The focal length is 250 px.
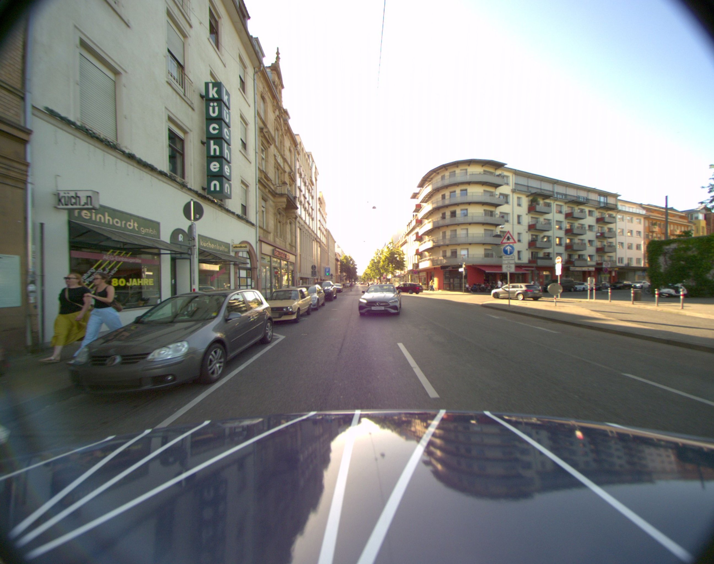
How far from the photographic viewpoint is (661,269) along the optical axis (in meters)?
22.3

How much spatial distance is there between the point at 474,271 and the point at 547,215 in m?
18.7

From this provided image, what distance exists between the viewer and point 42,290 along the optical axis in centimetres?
539

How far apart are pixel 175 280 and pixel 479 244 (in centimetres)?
3562

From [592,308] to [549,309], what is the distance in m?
3.28

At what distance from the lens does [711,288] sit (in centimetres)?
1985

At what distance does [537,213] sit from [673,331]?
1588 inches

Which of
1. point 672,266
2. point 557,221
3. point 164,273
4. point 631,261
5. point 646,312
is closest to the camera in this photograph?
point 164,273

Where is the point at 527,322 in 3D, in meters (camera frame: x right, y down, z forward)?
(6.67, 1.47, 9.90)

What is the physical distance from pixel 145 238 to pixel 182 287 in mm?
2665

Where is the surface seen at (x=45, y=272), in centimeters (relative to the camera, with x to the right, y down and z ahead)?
(-683, -28, 548)

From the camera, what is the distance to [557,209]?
4266 centimetres

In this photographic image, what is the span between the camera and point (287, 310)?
367 inches

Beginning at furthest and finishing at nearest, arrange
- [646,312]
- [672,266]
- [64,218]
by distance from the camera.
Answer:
1. [672,266]
2. [646,312]
3. [64,218]

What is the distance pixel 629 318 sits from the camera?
399 inches

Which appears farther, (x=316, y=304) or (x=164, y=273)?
(x=316, y=304)

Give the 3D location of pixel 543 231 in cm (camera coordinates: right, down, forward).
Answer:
(3026, -874, 4111)

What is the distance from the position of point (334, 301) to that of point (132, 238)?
14.3 m

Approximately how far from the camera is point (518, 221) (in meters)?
38.6

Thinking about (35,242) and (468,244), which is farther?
(468,244)

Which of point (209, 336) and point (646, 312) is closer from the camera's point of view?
point (209, 336)

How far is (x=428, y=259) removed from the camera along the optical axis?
4316cm

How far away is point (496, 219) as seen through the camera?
34738 millimetres
